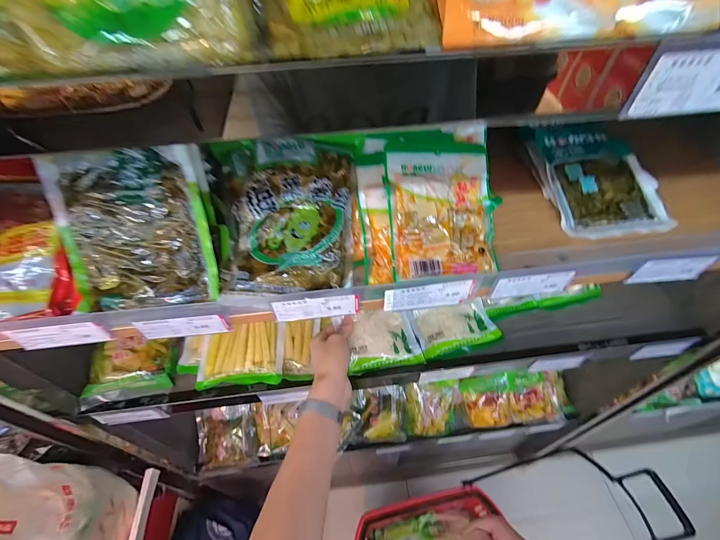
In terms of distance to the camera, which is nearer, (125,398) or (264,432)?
(125,398)

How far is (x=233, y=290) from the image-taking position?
365 millimetres

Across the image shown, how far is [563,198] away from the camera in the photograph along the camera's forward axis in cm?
46.1

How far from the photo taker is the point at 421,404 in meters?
0.906

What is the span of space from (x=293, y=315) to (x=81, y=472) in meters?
0.548

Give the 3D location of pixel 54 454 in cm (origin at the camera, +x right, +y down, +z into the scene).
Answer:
(-58.0, 35.1, 62.9)

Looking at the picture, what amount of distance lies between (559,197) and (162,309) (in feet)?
1.731

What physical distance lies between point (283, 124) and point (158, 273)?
0.358 metres

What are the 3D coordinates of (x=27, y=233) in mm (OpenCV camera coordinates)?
(-369, -41, 367)

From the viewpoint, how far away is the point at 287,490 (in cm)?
34.5

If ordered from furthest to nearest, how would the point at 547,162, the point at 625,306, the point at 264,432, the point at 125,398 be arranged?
the point at 264,432
the point at 625,306
the point at 125,398
the point at 547,162

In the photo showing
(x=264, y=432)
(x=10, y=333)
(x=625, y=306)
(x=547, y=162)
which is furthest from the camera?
(x=264, y=432)

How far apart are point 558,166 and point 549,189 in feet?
0.111

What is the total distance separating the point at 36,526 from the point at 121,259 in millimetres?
453

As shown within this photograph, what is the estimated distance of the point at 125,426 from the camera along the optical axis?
0.640 meters

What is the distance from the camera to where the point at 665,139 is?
59.7cm

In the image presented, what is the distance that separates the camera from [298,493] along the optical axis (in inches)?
13.53

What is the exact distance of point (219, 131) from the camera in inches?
21.67

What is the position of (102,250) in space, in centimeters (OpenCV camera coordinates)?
(-28.3, -2.1, 36.4)

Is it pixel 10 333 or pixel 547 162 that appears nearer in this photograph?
pixel 10 333

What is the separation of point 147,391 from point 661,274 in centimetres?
75.0

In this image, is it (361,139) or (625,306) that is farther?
(625,306)

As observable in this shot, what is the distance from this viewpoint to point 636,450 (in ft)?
4.378
